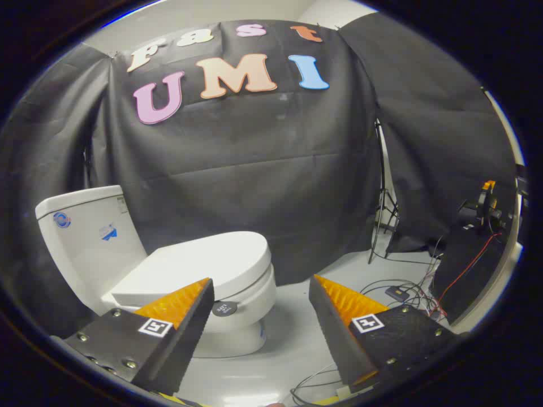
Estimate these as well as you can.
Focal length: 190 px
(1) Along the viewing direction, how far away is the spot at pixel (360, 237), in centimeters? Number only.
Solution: 103.6
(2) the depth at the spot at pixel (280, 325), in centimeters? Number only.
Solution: 60.7
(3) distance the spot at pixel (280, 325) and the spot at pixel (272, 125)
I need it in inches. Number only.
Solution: 39.0
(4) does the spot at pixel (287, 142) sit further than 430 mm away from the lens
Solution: yes
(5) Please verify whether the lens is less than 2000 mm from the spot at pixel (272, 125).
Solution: yes
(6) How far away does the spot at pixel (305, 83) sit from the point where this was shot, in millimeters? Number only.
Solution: 720
